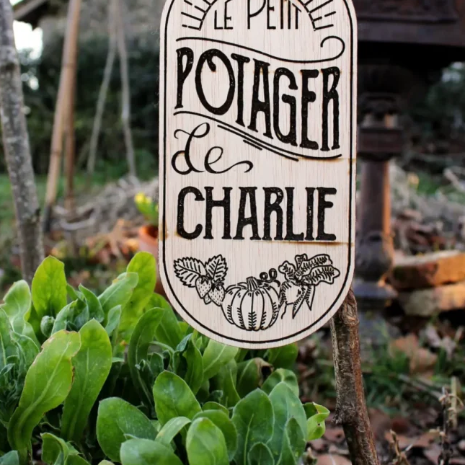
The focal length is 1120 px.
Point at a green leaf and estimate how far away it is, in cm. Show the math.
Location: (44, 387)
Endpoints: (14, 447), (71, 332)
Span in pixels = √((71 − 14)² + (447 − 332)²) = 128 px
Physical span ≈ 5.9 cm
Distance from the camera = focal length × physical span / span in pixels = 1120 × 5.9 / 128 = 51.6 cm
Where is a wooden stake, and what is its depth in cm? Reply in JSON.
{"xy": [108, 71], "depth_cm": 213.0}
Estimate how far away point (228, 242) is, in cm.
56.4
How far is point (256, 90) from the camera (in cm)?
56.2
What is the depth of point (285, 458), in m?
0.497
